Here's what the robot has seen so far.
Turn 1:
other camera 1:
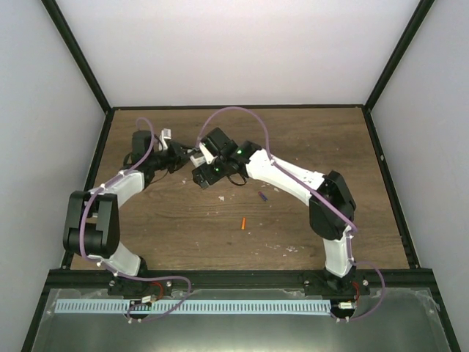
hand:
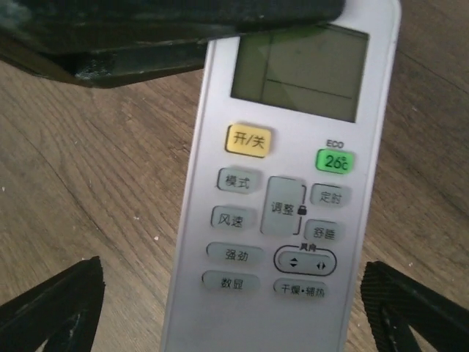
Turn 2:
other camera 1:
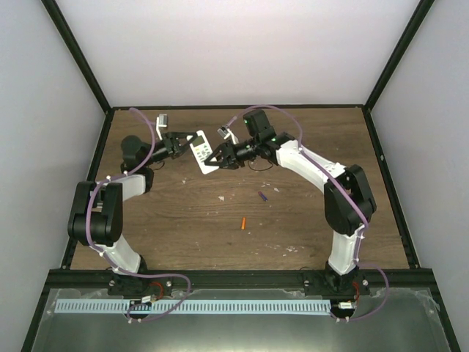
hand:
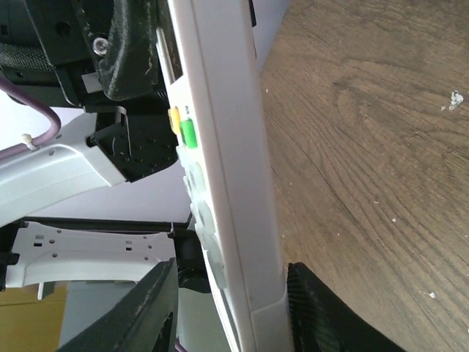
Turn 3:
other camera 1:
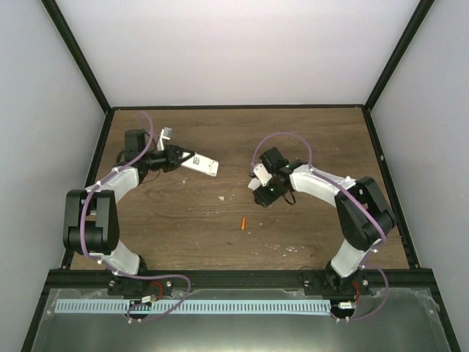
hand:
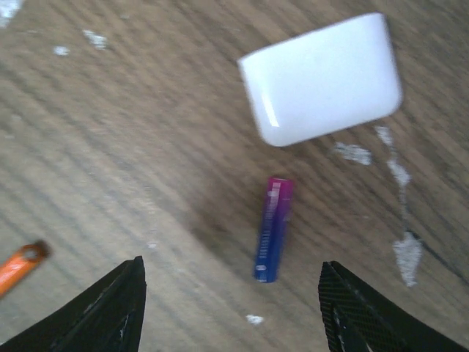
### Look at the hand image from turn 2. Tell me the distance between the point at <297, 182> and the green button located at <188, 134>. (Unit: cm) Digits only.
36.7

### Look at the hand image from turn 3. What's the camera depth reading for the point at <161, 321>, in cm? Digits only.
13.3

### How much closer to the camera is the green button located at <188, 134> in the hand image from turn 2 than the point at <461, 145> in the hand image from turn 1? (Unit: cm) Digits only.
16.0

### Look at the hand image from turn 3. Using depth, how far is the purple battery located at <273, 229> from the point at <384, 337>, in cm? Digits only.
6.1

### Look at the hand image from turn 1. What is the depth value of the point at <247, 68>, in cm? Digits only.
7.8

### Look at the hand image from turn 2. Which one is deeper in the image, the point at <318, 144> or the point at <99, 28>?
point at <318, 144>

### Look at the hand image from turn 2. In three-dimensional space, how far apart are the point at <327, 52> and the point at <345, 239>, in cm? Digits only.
24.5

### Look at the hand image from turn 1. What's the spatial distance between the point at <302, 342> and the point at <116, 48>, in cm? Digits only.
9.3

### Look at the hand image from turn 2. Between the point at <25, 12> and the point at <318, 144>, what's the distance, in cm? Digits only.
32.2

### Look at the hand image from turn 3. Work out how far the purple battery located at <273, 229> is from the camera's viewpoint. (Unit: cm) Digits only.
11.5

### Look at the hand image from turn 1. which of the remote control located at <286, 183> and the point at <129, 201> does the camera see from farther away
point at <129, 201>

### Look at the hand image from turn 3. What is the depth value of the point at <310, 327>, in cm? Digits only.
12.7

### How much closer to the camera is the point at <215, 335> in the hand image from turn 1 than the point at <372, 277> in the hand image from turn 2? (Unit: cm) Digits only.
21.0

